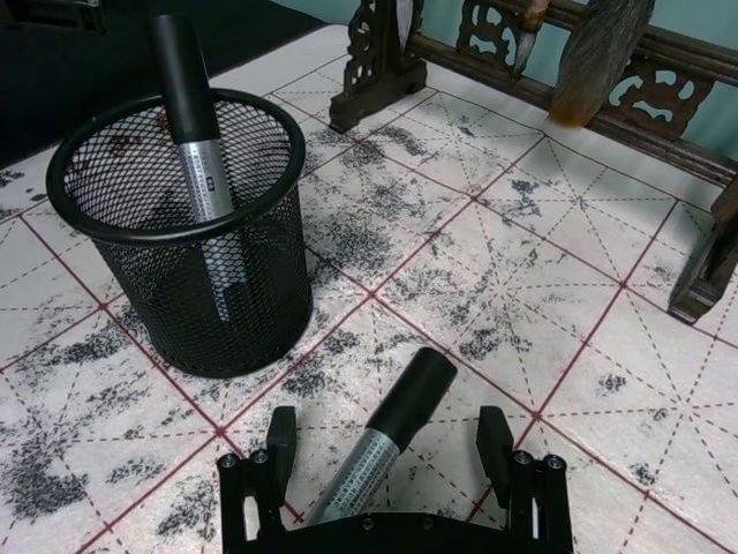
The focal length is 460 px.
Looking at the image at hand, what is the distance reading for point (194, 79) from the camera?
17.3 centimetres

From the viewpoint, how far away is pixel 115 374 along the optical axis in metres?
0.209

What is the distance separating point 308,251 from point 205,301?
0.099m

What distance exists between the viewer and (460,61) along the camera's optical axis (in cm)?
28.9

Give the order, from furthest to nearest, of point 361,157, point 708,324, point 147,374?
point 361,157, point 708,324, point 147,374

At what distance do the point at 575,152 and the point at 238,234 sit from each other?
0.887 ft

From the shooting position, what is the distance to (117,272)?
0.161 m

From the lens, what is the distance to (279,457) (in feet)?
0.460

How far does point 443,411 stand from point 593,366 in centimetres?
7.8

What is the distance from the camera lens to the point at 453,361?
218 mm

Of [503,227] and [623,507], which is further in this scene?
[503,227]

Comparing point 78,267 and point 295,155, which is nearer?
point 295,155

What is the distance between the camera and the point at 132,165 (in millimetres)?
197

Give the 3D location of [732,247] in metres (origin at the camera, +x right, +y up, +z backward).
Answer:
(0.178, 0.014, -0.218)

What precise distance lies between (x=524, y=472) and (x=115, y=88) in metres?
0.402

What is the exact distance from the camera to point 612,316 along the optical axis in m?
0.236

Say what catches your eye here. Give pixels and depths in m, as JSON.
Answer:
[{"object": "marker", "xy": [381, 444], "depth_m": 0.179}, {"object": "pen holder", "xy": [219, 312], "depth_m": 0.176}]

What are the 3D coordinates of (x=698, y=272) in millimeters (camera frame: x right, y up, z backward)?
(171, 2, -231)
